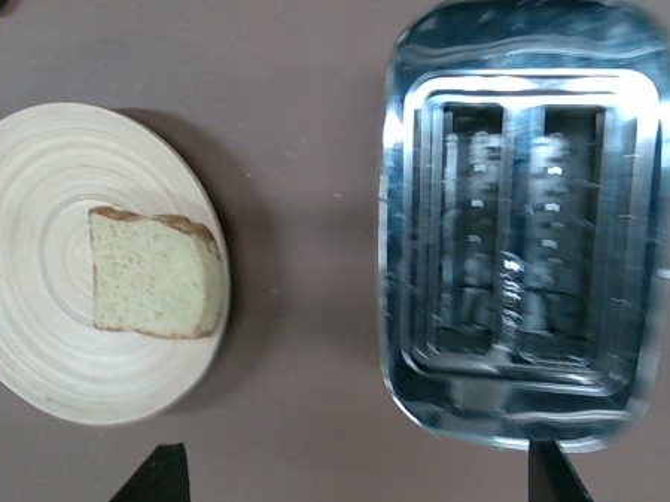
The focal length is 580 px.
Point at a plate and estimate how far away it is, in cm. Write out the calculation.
Pixel: (24, 189)
Opposite edges: (11, 115), (158, 411)
Apparent size = sqrt((158 - 11)^2 + (411 - 115)^2) = 330 px
Physical size: about 30.2 cm
Distance = focal length * physical size / apparent size = 580 * 30.2 / 330 = 53.1 cm
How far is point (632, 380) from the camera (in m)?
0.317
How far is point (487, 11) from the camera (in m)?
0.299
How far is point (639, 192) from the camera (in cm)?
29.8
